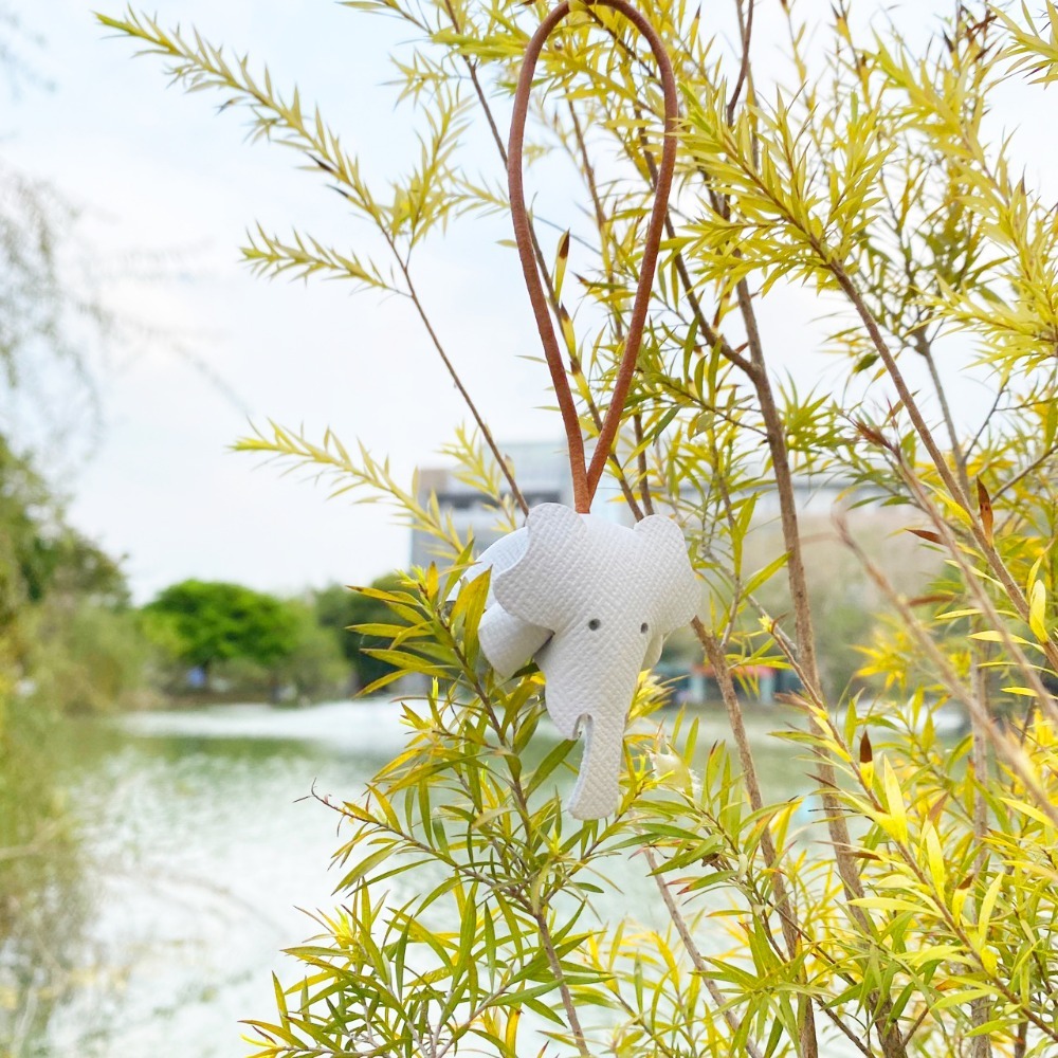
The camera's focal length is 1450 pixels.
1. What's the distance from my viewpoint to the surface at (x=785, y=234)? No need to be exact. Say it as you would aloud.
Fourteen inches
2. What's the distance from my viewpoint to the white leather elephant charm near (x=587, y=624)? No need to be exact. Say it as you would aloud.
Twelve inches
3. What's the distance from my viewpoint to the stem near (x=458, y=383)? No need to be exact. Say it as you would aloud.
Seventeen inches
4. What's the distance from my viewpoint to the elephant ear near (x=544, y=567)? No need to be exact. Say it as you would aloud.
Twelve inches
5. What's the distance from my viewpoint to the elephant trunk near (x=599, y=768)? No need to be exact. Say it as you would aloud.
Twelve inches
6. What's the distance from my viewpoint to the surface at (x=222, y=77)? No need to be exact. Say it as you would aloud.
Seventeen inches
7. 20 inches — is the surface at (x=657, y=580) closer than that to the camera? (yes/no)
Yes
